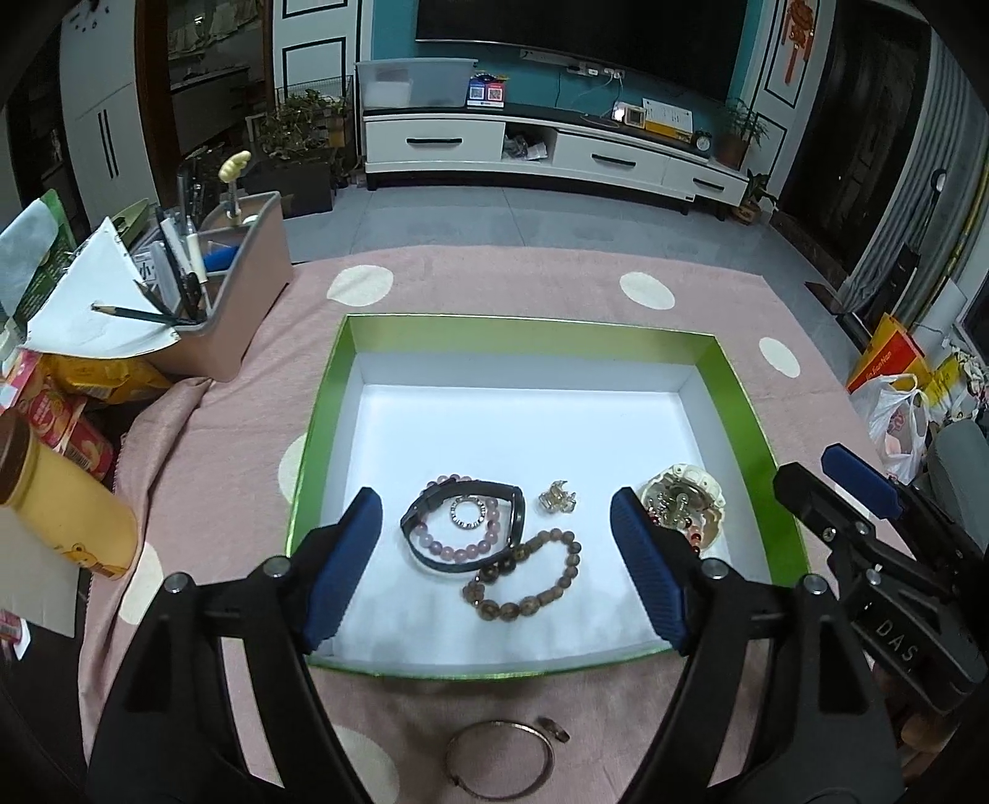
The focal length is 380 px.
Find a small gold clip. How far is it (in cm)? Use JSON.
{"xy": [557, 498], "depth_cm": 22.9}
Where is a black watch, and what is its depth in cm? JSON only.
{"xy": [517, 514], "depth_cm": 21.0}
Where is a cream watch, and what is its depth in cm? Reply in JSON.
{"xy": [699, 492], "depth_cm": 21.6}
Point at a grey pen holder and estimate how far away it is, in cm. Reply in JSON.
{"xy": [248, 273], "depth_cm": 27.5}
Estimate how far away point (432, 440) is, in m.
0.26
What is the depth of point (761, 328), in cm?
40.9
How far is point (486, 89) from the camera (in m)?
1.26
